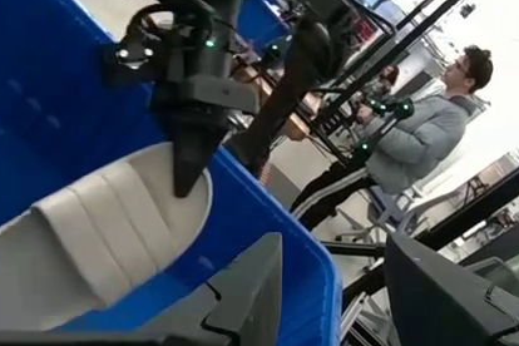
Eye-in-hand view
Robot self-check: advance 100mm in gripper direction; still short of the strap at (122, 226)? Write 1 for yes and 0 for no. 1
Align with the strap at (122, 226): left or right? left
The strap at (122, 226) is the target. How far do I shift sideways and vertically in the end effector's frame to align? left: 162mm; down: 92mm
